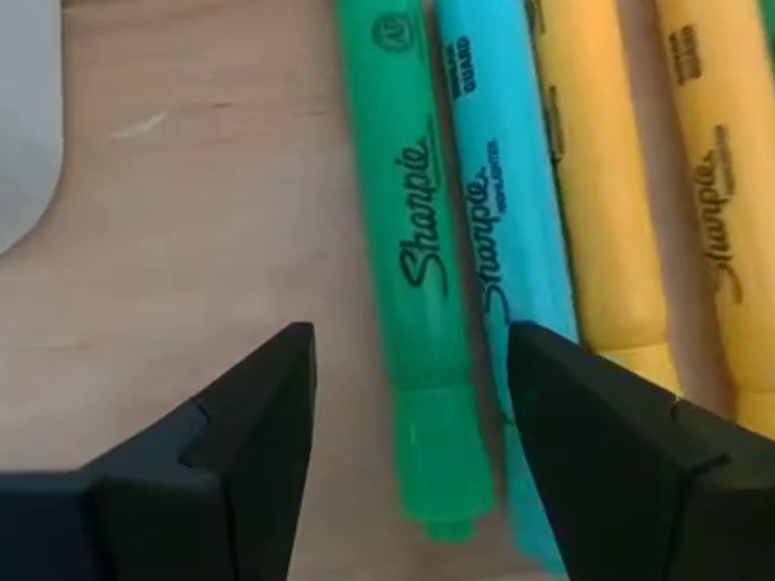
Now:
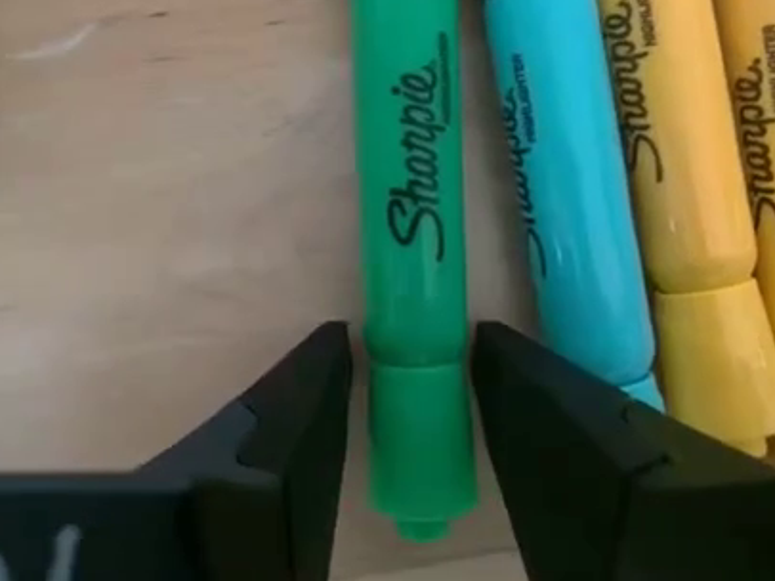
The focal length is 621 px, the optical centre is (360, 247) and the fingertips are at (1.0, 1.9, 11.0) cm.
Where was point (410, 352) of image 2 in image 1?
[423, 375]
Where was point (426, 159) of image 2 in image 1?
[427, 215]
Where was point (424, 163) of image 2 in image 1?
[426, 218]
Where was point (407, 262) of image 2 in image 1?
[418, 300]
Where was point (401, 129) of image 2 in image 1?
[405, 191]
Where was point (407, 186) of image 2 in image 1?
[414, 238]
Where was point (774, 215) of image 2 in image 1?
[730, 277]
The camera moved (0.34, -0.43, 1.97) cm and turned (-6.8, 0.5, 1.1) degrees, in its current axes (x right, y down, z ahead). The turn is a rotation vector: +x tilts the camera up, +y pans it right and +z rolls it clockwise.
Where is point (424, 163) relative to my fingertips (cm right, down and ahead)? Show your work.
Match in image 1: (426, 218)
Lens distortion: too large to triangulate
Estimated depth ≈ 9.3 cm
Right of the camera = (x - centre x) * depth / focal length = (424 - 360) * 9.3 / 621 = 1.0 cm
Down from the camera = (y - centre y) * depth / focal length = (163 - 247) * 9.3 / 621 = -1.3 cm
Offset = (right, down, depth) - fingertips = (1.0, -1.3, 9.3) - (1.0, 1.9, 11.0) = (0.0, -3.2, -1.7) cm
Would closing now pinch that exact spot? no
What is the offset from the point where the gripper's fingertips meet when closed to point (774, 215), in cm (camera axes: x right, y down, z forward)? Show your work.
Match in image 1: (730, 277)
Lens distortion: small
Without the rotation = (730, 277) rotated by (6.8, -0.5, -1.1) degrees = (723, 196)
Parallax in x = 723 - 774 = -51 px
Pixels from centre = 723 - 360 = 363 px
Depth = (focal length * move right - pixels from centre * move ahead) / parallax = (621 * 0.34 - 363 * 1.97) / (-51) = (211.14 - 715.11) / (-51) = -503.97 / (-51) = 9.9 cm
Right of the camera = (x - centre x) * depth / focal length = (774 - 360) * 9.9 / 621 = 6.6 cm
Down from the camera = (y - centre y) * depth / focal length = (215 - 247) * 9.9 / 621 = -0.5 cm
Offset = (right, down, depth) - fingertips = (6.6, -0.5, 9.9) - (1.0, 1.9, 11.0) = (5.6, -2.4, -1.1) cm
Would closing now pinch that exact spot? no
